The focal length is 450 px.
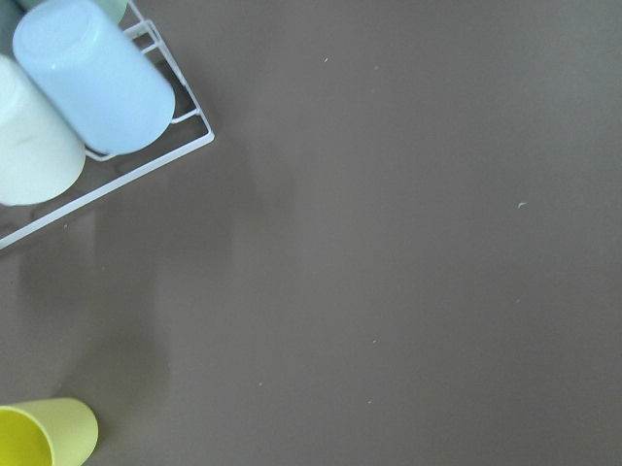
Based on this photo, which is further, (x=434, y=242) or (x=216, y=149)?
(x=216, y=149)

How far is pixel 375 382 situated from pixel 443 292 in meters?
0.086

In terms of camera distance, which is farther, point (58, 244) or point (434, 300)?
point (58, 244)

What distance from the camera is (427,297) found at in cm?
35.2

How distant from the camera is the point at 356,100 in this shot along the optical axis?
0.395 m

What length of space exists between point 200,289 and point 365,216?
5.80 inches

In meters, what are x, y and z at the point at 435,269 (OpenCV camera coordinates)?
(0.099, 0.027, 0.356)

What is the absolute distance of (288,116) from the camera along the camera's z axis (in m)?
0.397

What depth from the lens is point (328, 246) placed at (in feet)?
1.202

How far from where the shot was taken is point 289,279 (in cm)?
36.3

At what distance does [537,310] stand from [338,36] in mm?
288

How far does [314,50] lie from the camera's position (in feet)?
1.342

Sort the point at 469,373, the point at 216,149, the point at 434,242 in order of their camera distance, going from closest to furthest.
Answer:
the point at 469,373 < the point at 434,242 < the point at 216,149

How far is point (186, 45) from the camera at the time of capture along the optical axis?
419mm

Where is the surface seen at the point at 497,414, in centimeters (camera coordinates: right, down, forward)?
(13.7, 13.2, 33.1)

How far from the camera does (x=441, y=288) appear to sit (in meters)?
0.352

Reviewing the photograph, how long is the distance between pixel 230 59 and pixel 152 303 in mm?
228

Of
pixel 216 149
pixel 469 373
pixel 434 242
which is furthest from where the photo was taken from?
pixel 216 149

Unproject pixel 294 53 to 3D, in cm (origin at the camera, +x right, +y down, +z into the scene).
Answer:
(-1.5, -16.5, 40.9)

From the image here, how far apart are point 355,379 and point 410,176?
169mm

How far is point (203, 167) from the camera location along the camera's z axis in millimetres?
391

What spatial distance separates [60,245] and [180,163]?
0.396ft

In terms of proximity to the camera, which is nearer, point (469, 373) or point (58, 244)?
point (469, 373)
